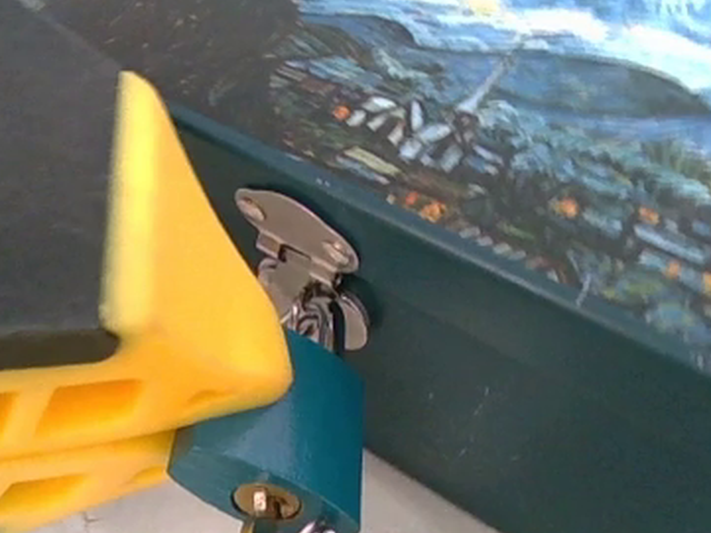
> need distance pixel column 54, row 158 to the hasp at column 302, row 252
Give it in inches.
2.3 in.
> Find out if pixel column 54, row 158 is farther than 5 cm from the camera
Yep.
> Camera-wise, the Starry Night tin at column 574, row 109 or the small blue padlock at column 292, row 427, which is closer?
The small blue padlock.
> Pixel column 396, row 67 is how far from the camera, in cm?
12.6 cm.
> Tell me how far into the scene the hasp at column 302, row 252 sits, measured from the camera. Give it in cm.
12.3 cm.
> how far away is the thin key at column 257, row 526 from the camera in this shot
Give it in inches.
3.5 in.
